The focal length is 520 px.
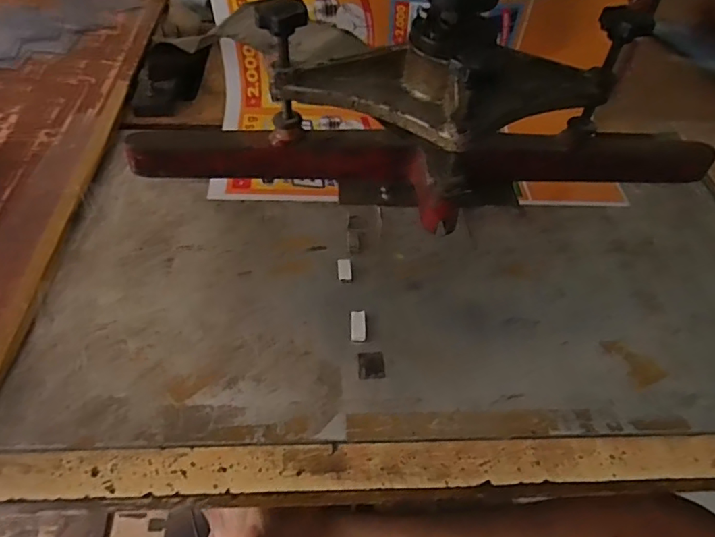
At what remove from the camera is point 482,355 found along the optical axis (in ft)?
1.485

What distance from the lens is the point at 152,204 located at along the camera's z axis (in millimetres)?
561

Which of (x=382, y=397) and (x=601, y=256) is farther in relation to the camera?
(x=601, y=256)

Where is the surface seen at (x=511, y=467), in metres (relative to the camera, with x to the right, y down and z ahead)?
(0.117, 0.151, 0.397)

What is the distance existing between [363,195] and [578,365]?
23.9 cm

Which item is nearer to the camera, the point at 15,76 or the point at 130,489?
the point at 130,489

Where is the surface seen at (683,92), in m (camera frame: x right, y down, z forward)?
(0.422, -0.228, 0.675)

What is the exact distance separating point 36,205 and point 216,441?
0.327 m

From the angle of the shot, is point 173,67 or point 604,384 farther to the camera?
point 173,67

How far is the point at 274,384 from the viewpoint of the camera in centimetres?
42.4

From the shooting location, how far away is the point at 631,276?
514mm

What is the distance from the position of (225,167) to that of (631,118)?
614 mm

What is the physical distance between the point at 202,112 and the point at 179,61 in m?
0.088

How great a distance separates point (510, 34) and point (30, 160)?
567 millimetres

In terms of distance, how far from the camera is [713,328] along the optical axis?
1.576 feet

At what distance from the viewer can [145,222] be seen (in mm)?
539

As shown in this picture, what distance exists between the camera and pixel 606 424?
420 mm

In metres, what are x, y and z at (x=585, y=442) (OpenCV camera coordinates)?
(0.179, 0.136, 0.410)

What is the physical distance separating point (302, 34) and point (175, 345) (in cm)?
29.2

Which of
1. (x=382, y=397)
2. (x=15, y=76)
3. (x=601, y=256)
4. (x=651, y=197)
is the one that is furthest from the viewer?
(x=15, y=76)

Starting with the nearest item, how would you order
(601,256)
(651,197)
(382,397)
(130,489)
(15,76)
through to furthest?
1. (130,489)
2. (382,397)
3. (601,256)
4. (651,197)
5. (15,76)

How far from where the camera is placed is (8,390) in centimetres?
40.8

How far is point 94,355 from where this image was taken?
43.2cm
